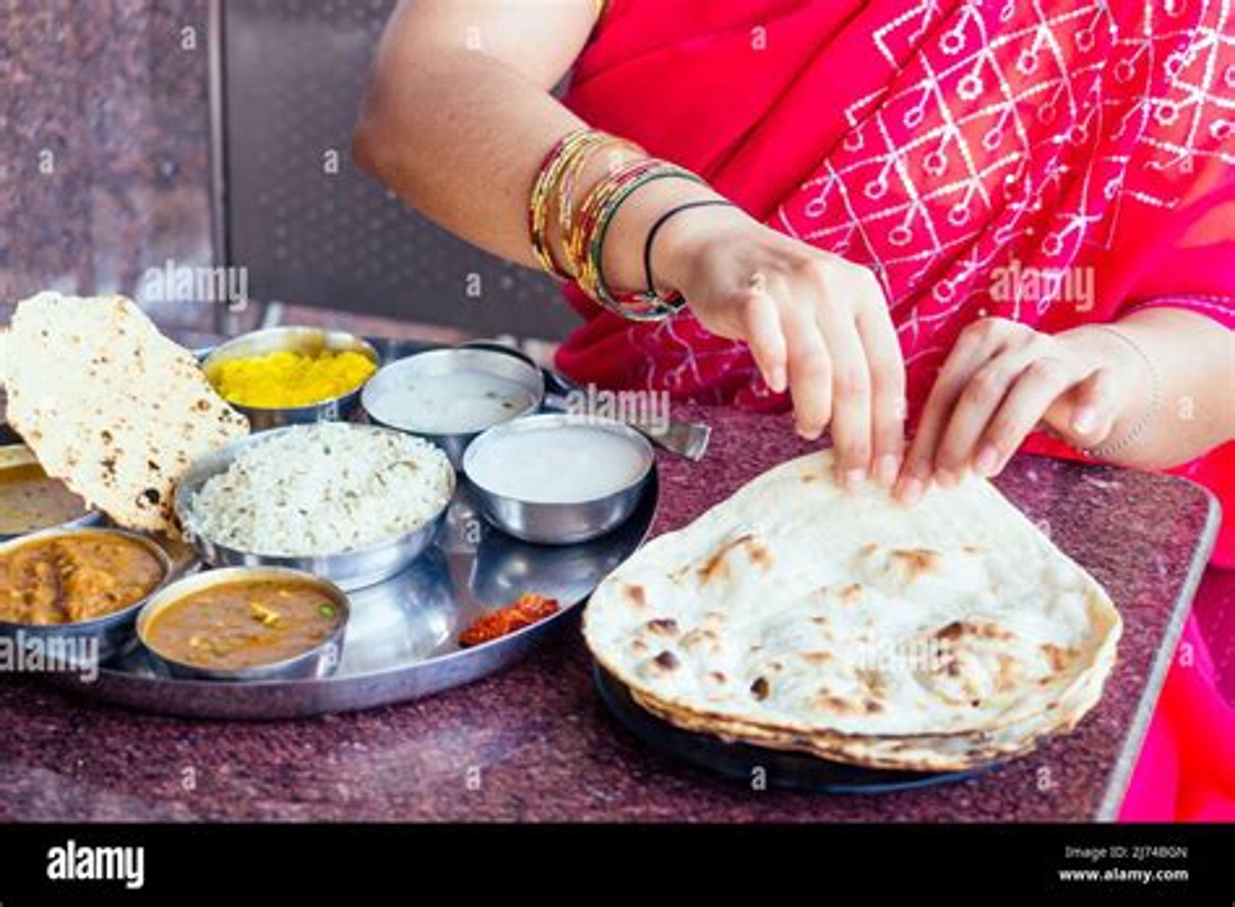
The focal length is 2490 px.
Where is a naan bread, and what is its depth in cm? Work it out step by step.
Location: (861, 621)
Edges: (590, 605), (1116, 637)
Size in pixels = sqrt((1116 - 590)**2 + (637 - 605)**2) = 527 px
Actual size ~ 24.3 cm
Distance from the camera = focal length * actual size / size in pixels = 2490 * 24.3 / 527 = 114.8 cm
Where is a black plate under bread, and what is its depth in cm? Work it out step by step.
Location: (756, 754)
Edges: (600, 697), (986, 770)
Size in pixels = sqrt((986 - 600)**2 + (770 - 697)**2) = 393 px
Actual size ~ 17.1 cm
Distance from the camera = focal length * actual size / size in pixels = 2490 * 17.1 / 393 = 108.3 cm
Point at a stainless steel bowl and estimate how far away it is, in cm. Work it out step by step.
Location: (311, 564)
Edges: (175, 493), (415, 559)
Size in pixels = sqrt((415 - 175)**2 + (559 - 493)**2) = 249 px
Actual size ~ 12.1 cm
Distance from the camera = focal length * actual size / size in pixels = 2490 * 12.1 / 249 = 121.0 cm
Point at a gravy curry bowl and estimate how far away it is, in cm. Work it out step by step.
Location: (246, 626)
Edges: (139, 629), (345, 624)
Size in pixels = sqrt((345 - 139)**2 + (629 - 624)**2) = 206 px
Actual size ~ 9.5 cm
Distance from the camera = focal length * actual size / size in pixels = 2490 * 9.5 / 206 = 114.8 cm
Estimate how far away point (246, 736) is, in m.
1.116
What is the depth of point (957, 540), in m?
1.210
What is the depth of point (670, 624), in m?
1.144
